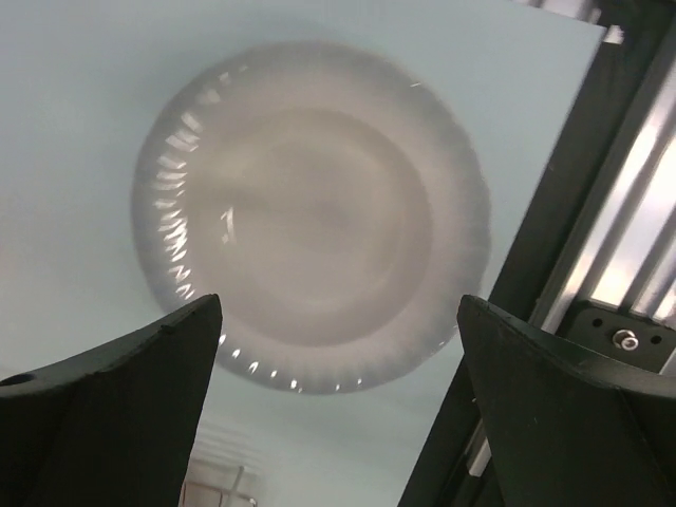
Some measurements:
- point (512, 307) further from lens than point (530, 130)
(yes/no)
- yes
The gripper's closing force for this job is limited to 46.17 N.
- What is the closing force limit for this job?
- The closing force is limited to 46.17 N.
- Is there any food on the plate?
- No, it's empty.
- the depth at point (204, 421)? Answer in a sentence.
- That's 0.332 meters.
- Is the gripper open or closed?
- It is open.
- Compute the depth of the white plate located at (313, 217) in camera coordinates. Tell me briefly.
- 0.266 meters.
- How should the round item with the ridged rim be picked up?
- Grip it gently by the rim and keep it level as you lift.
